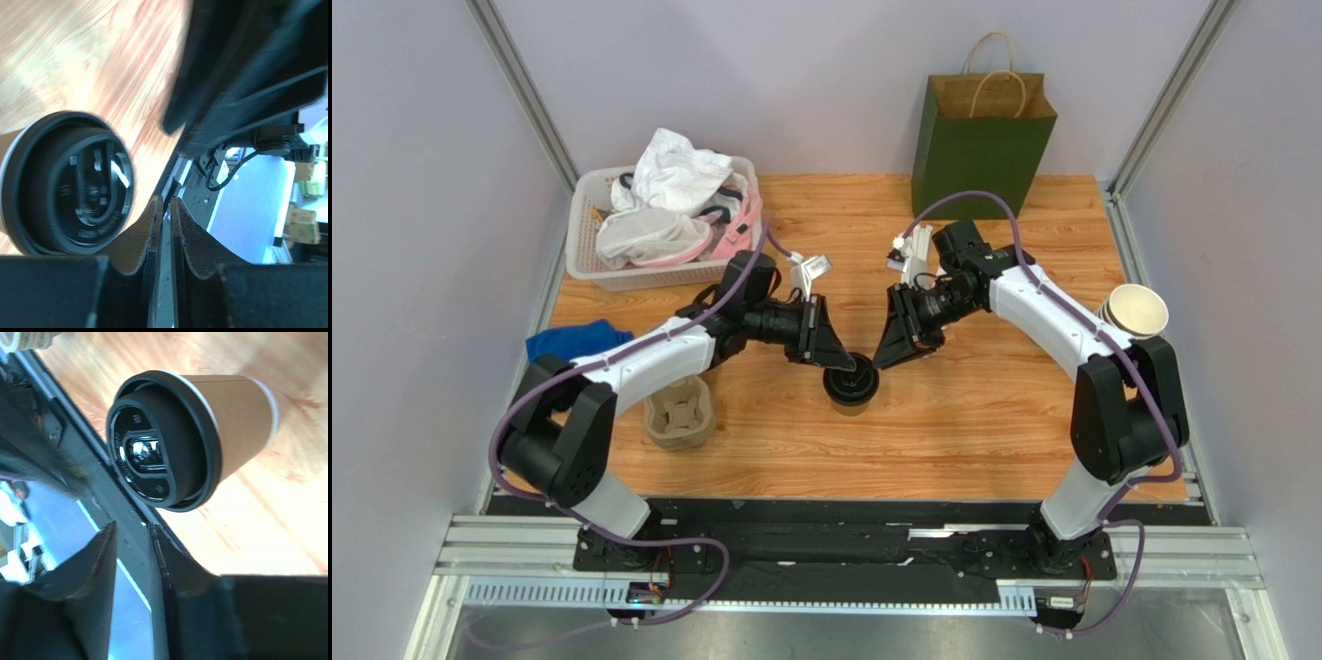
Does the cup at (189, 435) lie left or right of the jaws?
Right

The cup at (189, 435) — how far ahead of the fingertips along the approach axis? Round it.
4 cm

